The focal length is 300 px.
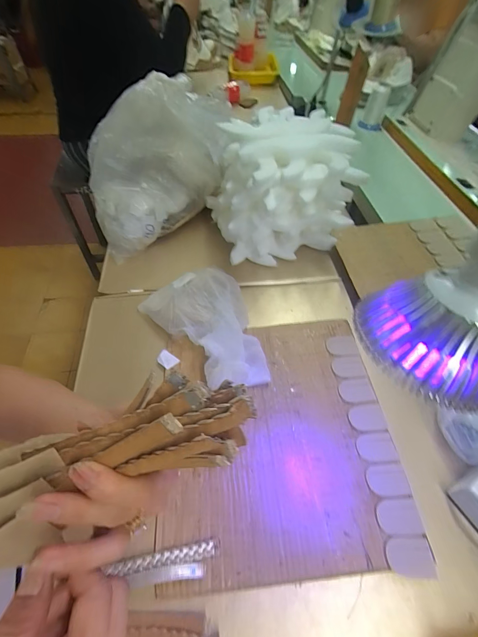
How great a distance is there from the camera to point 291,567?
301 millimetres

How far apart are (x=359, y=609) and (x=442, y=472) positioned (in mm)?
181

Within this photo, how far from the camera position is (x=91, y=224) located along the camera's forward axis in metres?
1.442

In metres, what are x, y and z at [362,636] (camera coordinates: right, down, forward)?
(0.114, 0.295, 0.276)

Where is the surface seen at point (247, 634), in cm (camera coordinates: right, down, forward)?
(0.8, 29.0, 27.4)

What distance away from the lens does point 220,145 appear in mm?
539

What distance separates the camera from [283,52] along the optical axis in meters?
1.297

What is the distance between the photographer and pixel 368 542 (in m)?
0.313

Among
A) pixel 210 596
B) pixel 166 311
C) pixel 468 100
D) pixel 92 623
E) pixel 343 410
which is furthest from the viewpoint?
pixel 468 100

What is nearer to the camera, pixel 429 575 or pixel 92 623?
pixel 92 623

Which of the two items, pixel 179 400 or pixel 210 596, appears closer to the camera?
pixel 179 400

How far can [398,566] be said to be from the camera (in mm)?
303

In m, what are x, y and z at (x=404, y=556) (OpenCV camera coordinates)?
(0.170, 0.244, 0.307)

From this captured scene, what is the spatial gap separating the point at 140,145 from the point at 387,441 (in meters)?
0.589

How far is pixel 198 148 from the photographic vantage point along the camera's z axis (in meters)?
0.531

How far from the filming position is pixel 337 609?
0.288 meters

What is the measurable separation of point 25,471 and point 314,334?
1.269ft

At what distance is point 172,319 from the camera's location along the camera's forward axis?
0.450 m

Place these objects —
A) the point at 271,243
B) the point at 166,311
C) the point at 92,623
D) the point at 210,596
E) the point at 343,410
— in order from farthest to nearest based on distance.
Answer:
1. the point at 271,243
2. the point at 166,311
3. the point at 343,410
4. the point at 210,596
5. the point at 92,623

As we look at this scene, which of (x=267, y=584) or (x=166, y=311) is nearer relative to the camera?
(x=267, y=584)

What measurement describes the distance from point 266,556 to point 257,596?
33 mm

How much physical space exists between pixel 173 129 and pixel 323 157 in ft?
0.830

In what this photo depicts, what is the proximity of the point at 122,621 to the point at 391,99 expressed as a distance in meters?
1.309
